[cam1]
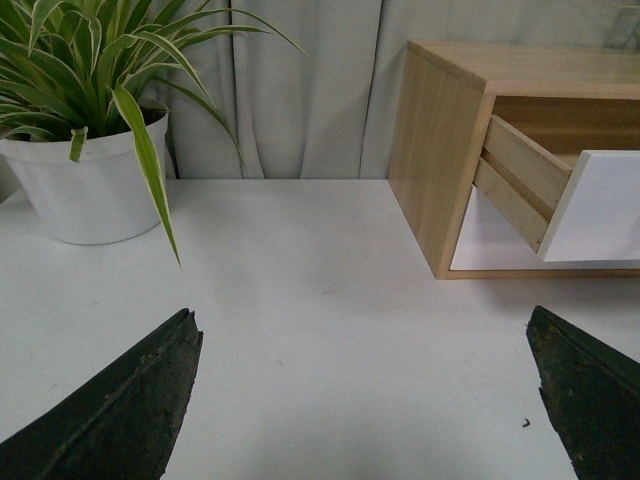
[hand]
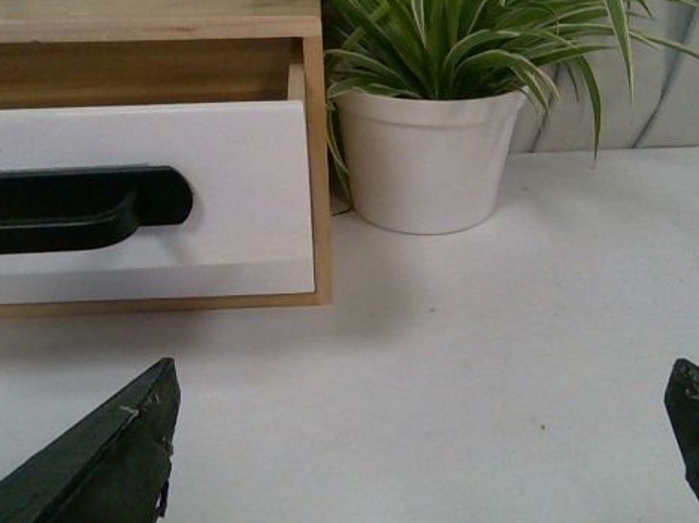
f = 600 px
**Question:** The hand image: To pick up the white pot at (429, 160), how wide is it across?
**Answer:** Around 0.140 m.

